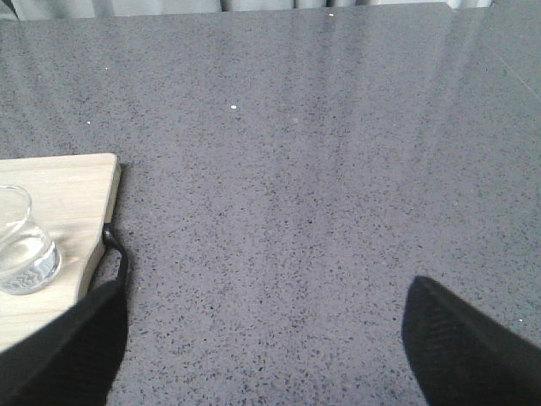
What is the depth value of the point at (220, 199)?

Approximately 37.0 cm

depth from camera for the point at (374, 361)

Approximately 27.5 cm

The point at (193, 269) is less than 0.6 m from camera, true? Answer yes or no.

Yes

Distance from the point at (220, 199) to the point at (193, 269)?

Approximately 7.4 cm

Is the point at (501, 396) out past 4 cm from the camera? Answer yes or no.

Yes

